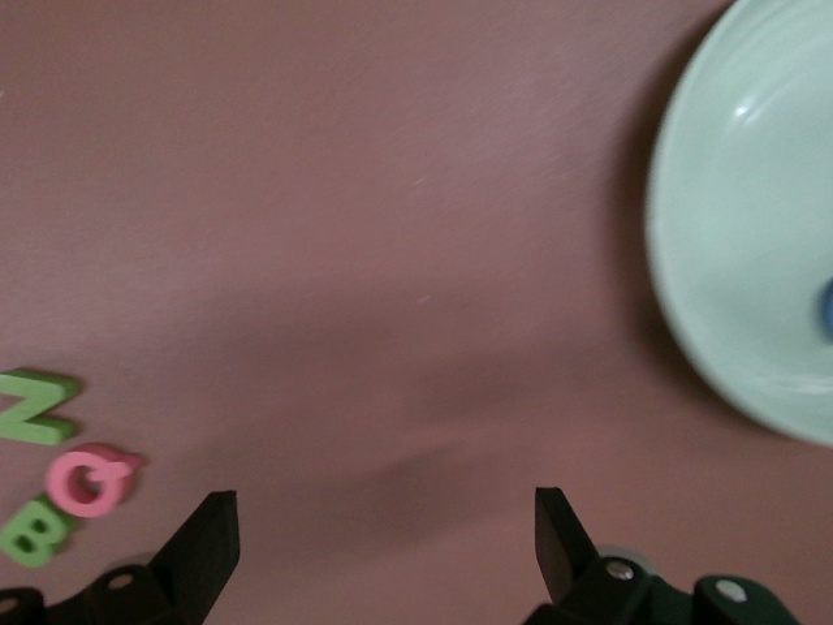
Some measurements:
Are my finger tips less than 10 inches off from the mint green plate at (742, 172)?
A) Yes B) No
A)
